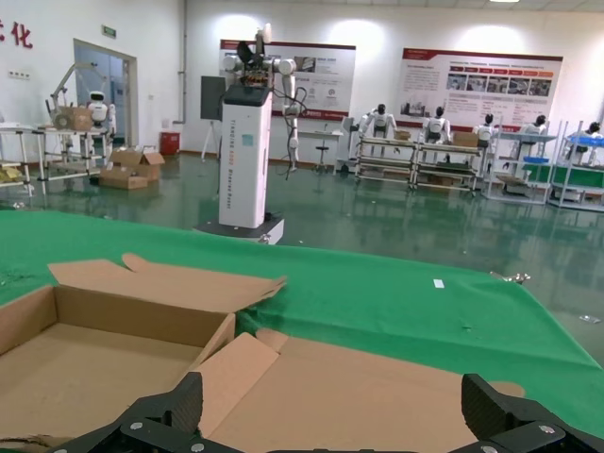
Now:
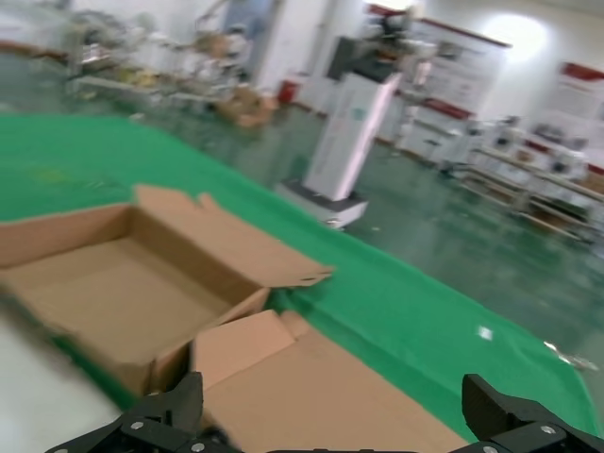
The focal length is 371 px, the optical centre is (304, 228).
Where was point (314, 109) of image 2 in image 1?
[201, 151]
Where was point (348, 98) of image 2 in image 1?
[232, 128]
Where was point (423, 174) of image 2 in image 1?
[323, 178]
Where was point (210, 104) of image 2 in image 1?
[92, 178]
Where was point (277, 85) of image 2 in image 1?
[156, 139]
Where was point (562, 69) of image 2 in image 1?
[403, 55]
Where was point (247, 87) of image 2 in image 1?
[125, 150]
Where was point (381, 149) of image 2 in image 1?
[279, 167]
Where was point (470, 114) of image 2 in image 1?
[343, 114]
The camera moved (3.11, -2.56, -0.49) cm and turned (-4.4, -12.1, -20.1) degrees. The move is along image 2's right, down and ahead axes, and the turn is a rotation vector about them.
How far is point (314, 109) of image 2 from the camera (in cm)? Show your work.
In image 1: (201, 151)
Lens distortion: small
Without the rotation = (201, 151) rotated by (4.4, 12.1, 20.1) degrees = (316, 106)
Parallax in y = 106 − 109 = -3 px, too small to triangulate
Depth ≈ 631.1 cm
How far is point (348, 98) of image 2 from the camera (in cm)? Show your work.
In image 1: (232, 128)
Lens distortion: small
Without the rotation = (232, 128) rotated by (4.4, 12.1, 20.1) degrees = (353, 93)
Parallax in x = 353 − 348 = 5 px, too small to triangulate
Depth ≈ 241.2 cm
